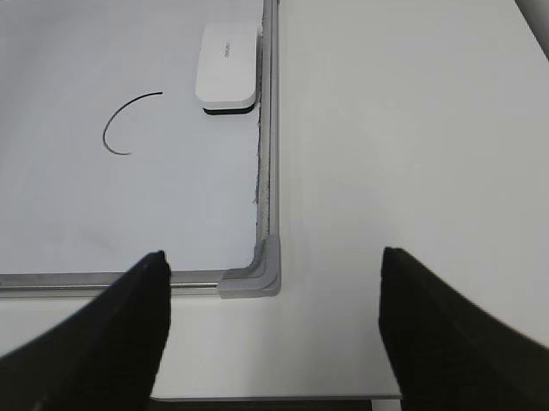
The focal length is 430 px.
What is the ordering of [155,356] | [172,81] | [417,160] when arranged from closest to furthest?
1. [155,356]
2. [417,160]
3. [172,81]

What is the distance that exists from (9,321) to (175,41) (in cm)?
35.4

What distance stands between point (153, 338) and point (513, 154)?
1.315 feet

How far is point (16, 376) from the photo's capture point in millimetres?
67

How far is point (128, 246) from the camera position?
14.56 inches

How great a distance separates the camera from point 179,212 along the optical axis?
38.6 centimetres

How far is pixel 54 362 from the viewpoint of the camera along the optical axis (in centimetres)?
7.1

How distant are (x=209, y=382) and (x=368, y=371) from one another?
0.114m

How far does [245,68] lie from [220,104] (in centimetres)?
5.1

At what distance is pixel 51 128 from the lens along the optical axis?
0.453m

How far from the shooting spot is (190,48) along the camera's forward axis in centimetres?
51.2

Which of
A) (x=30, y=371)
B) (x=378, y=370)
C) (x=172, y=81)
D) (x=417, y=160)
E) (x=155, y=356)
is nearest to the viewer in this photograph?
(x=30, y=371)

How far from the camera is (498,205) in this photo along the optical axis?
0.375 m

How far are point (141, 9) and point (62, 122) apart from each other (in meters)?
0.207

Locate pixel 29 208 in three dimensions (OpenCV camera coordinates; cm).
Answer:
(-22.5, 0.3, 39.8)

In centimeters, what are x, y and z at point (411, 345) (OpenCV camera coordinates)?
(3.1, 3.1, 9.7)

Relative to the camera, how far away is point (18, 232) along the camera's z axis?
0.384 meters

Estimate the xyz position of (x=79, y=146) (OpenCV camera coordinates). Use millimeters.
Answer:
(-198, -60, 436)

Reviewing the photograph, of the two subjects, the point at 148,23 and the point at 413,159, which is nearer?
the point at 413,159

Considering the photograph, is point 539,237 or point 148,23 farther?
point 148,23

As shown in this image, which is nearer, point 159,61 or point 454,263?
point 454,263

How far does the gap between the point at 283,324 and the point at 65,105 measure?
0.341m

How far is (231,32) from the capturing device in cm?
49.7
